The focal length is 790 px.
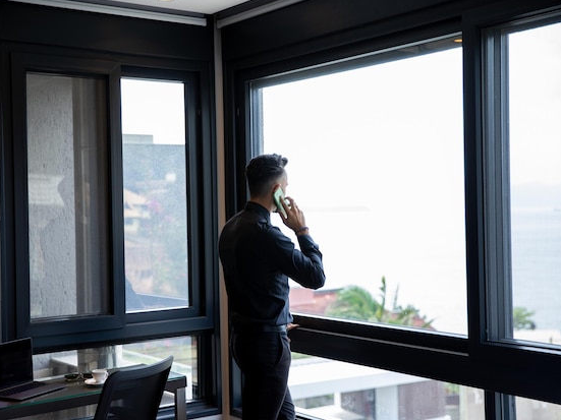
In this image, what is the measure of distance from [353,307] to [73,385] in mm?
1374

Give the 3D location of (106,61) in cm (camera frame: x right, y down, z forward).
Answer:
(-94, -80, 425)

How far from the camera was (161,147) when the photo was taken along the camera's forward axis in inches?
178

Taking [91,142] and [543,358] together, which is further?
[91,142]

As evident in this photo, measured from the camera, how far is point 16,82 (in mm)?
3967

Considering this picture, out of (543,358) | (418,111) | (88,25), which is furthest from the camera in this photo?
(88,25)

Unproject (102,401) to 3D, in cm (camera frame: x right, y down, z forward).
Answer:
(-64, 69, 285)

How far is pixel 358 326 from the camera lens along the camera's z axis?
12.5 ft

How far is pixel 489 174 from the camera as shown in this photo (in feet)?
10.4

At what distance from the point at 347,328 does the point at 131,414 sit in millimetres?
1269

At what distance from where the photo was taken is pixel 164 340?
14.8 ft

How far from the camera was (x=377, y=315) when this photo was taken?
12.4 feet

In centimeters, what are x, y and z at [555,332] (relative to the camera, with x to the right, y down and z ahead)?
(103, 46, 299)

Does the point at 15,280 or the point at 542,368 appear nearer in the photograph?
the point at 542,368

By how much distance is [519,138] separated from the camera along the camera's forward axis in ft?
10.2

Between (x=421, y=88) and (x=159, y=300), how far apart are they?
76.3 inches

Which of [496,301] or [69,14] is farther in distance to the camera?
[69,14]

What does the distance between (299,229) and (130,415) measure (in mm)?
1020

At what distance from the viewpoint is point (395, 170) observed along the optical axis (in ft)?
12.0

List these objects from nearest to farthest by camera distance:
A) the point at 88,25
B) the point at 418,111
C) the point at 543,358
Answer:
the point at 543,358 < the point at 418,111 < the point at 88,25

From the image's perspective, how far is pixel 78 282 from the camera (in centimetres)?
423

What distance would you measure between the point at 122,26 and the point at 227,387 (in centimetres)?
215

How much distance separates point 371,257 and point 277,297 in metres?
0.73
